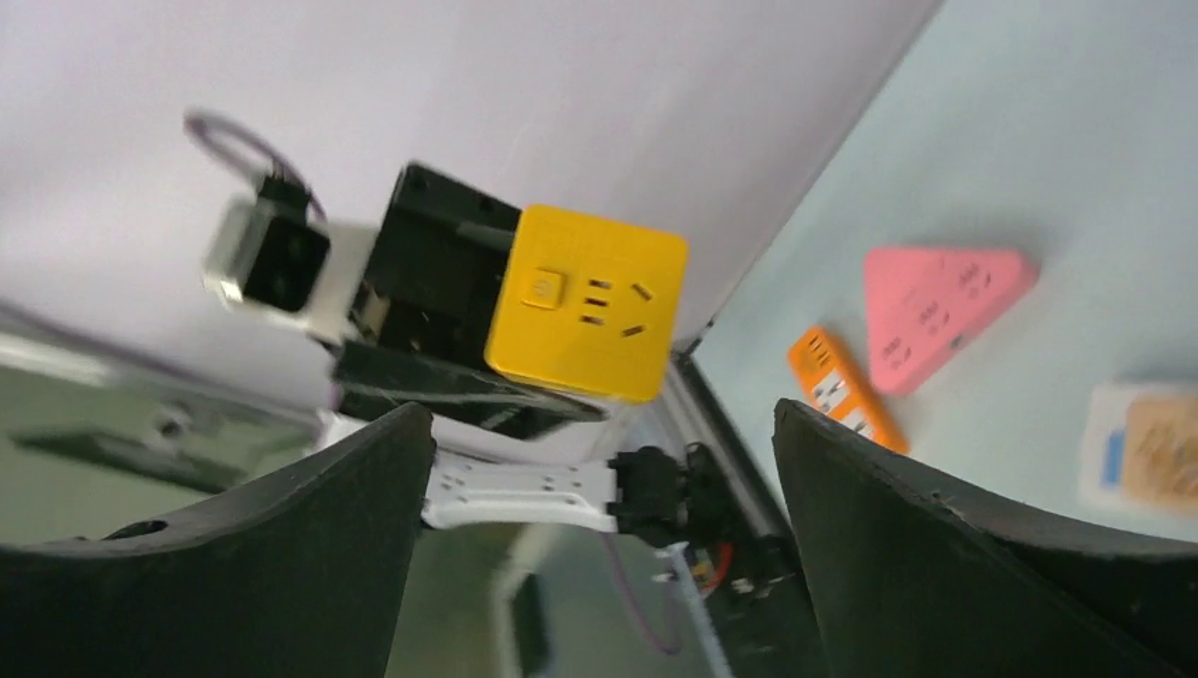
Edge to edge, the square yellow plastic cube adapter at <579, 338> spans 2.3 in.
